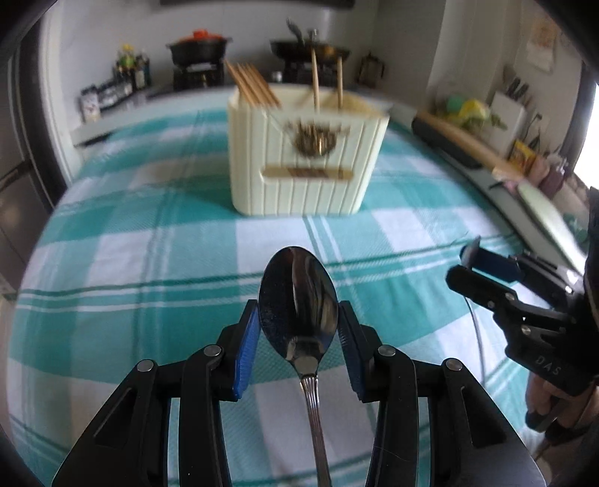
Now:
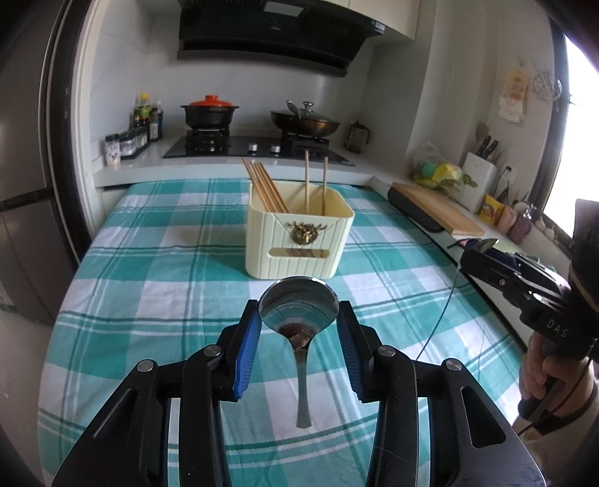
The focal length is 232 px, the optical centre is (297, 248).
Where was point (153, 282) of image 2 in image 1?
[110, 236]
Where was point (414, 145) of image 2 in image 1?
[435, 81]
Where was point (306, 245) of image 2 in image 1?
[318, 160]
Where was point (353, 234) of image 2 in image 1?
[379, 161]
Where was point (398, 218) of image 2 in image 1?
[427, 151]
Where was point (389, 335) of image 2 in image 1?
[439, 296]
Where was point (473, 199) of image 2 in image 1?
[503, 143]
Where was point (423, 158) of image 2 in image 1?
[448, 92]
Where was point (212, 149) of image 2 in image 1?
[204, 84]
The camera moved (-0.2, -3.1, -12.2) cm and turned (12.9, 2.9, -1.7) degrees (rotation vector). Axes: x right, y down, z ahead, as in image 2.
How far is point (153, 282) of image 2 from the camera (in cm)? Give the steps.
Same point in image 1: (110, 236)
Lens distortion: too large to triangulate
Estimated depth: about 32.3 cm
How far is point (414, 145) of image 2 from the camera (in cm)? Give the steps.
Same point in image 1: (435, 81)
Lens distortion: too large to triangulate
Estimated depth: about 91.4 cm
